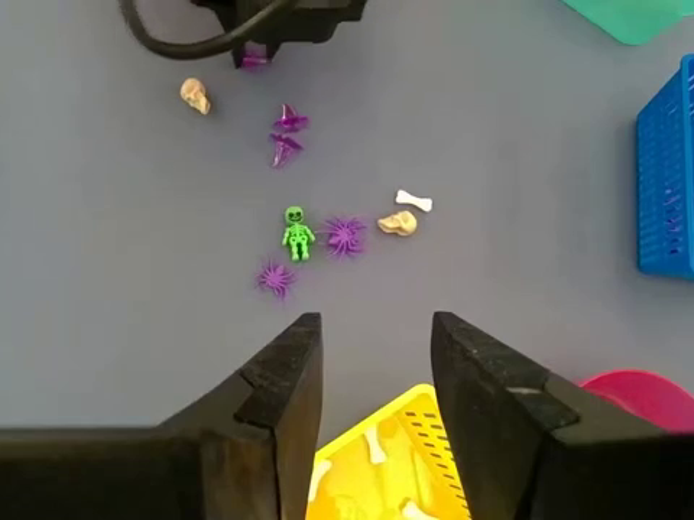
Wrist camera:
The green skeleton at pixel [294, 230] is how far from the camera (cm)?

Roughly 29.9 centimeters from the viewpoint.

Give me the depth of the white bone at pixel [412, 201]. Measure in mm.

It's 321 millimeters away.

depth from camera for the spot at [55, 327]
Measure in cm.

Around 27.7 centimeters.

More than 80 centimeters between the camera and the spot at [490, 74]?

No.

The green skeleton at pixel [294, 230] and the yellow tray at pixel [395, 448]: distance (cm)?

It's about 14.9 centimeters.

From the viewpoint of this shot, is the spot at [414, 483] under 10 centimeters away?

No.

